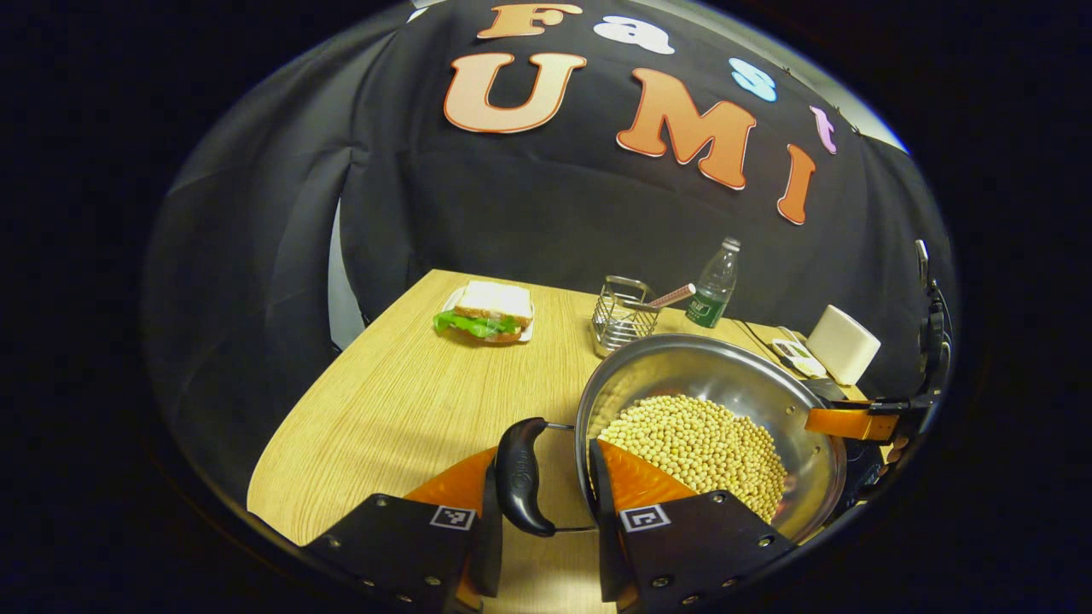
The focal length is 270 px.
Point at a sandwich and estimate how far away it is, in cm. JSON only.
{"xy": [490, 314], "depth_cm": 33.6}
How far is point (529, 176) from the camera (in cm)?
53.5
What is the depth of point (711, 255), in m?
0.59
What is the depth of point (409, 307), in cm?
38.4
